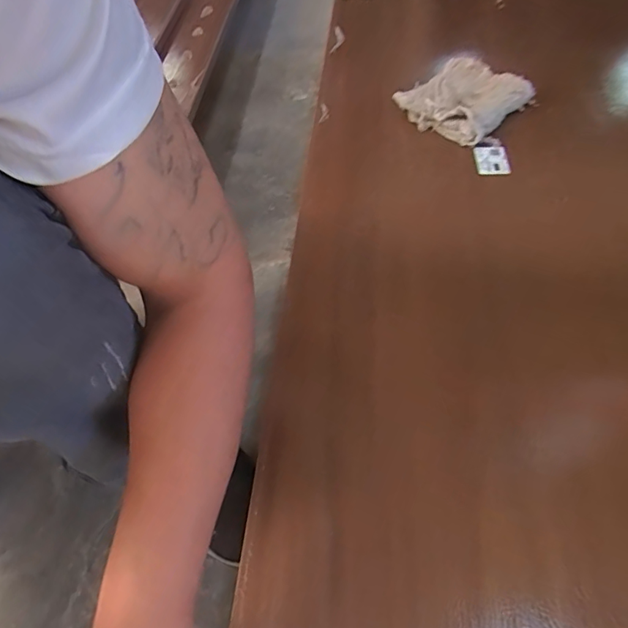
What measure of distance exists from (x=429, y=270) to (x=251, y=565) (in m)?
0.703

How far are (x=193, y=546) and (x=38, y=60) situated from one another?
10.45 inches

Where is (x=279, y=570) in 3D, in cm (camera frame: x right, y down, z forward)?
(-2.8, 20.9, 37.8)

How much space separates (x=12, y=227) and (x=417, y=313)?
0.914 m

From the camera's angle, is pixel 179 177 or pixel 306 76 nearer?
pixel 179 177

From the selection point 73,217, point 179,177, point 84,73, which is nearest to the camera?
point 84,73

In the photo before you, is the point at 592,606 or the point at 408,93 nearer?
the point at 592,606

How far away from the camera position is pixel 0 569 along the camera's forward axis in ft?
1.674

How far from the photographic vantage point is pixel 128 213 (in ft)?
0.743

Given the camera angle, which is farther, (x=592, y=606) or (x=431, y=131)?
(x=431, y=131)

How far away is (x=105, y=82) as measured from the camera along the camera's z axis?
0.187m

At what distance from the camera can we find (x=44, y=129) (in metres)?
0.176

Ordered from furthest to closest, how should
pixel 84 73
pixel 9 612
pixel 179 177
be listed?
pixel 9 612 > pixel 179 177 > pixel 84 73

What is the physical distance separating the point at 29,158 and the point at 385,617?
1.233 ft

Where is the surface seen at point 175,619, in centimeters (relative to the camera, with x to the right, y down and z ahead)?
(-8.3, 18.4, 27.9)

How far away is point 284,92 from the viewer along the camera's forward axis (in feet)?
3.389

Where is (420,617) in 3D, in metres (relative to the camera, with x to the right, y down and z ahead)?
(0.080, 0.227, 0.347)

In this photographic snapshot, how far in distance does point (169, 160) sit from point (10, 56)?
3.31 inches

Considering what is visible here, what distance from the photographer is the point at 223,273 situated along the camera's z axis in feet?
0.964

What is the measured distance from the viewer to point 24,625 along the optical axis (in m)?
0.478

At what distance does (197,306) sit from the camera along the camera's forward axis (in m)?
0.288

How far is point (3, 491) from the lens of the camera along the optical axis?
0.549 meters

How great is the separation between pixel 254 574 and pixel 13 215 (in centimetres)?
32.4
